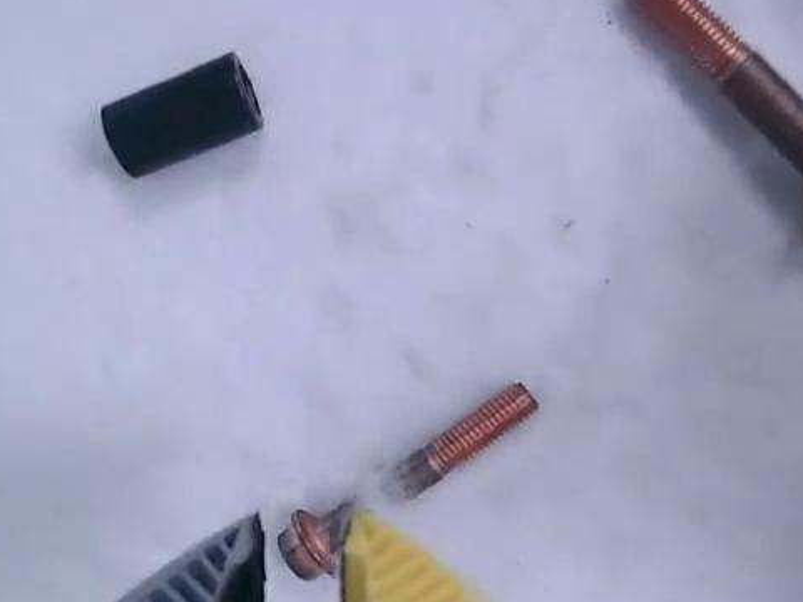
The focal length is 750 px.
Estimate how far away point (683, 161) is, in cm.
16.6
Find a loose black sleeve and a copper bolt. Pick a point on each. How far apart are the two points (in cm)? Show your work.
Loose black sleeve: pixel (179, 112), depth ≈ 16.0 cm
Copper bolt: pixel (464, 440), depth ≈ 17.9 cm
Difference in the image plane ≈ 9.5 cm
Depth difference = 17.9 - 16.0 = 1.9 cm
Total distance = √(difference in the image plane² + depth difference²) = √(9.5² + 1.9²) = 9.7 cm
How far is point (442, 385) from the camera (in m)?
0.185
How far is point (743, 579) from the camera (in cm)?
18.8
